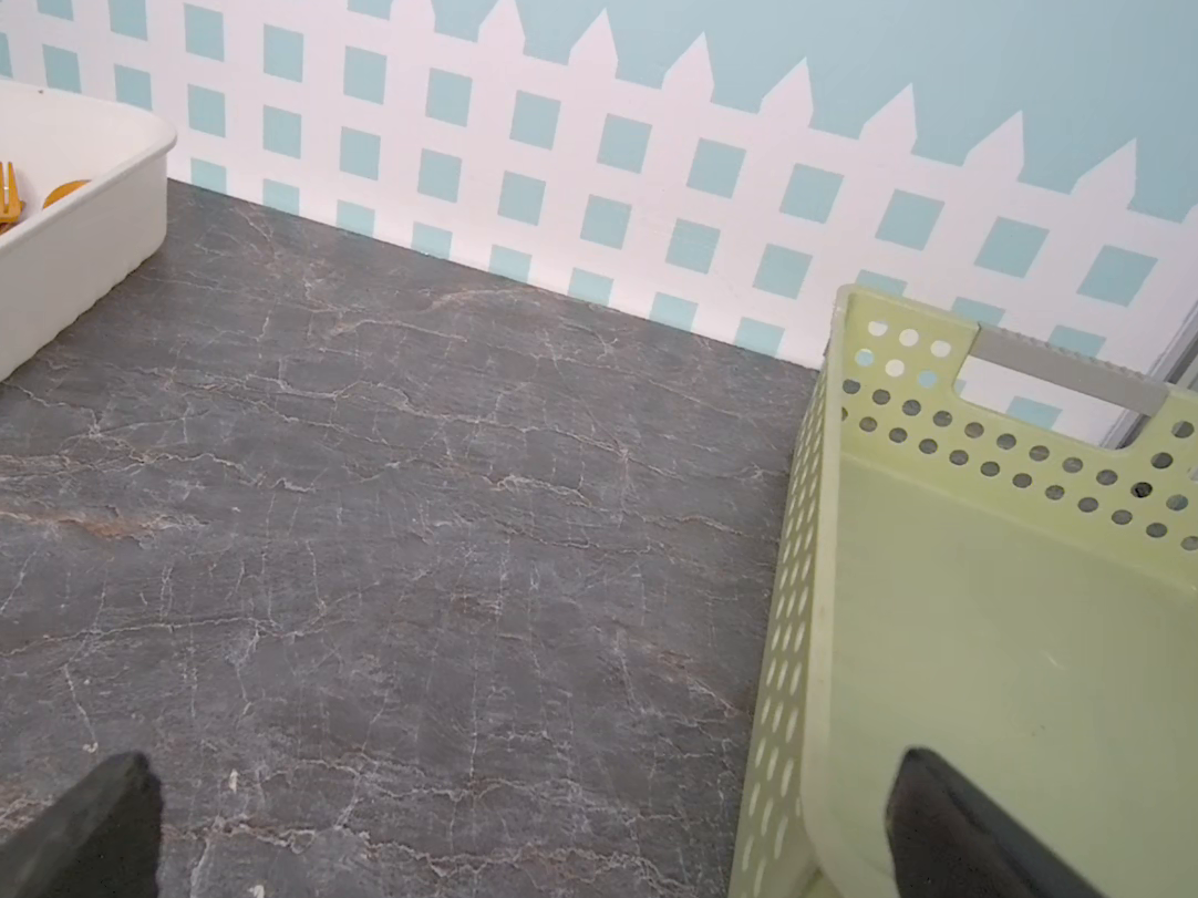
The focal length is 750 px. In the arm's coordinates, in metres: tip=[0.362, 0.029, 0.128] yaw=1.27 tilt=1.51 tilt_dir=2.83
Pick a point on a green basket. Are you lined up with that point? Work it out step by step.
Green basket: at (1178, 638)
Going straight down, the gripper lands: below the image
Offset right in the image ≈ 0.310 m
Offset up in the image ≈ 0.166 m
Image right, in the arm's axes = (cos(yaw), sin(yaw)) = (cos(1.27), sin(1.27)) = (0.296, 0.955)
Image up, in the arm's axes = (-sin(yaw), cos(yaw)) = (-0.955, 0.296)
Move = offset right × image right + offset up × image up = 0.310 × (0.296, 0.955) + 0.166 × (-0.955, 0.296) = (-0.067, 0.345) m
New position = tip + move = (0.362, 0.029) + (-0.067, 0.345) = (0.295, 0.374) m
Length of the move = √((-0.067)² + 0.345²) = 0.351 m
Lined up (within 0.02 m)? 0.351 ≥ 0.02, so no
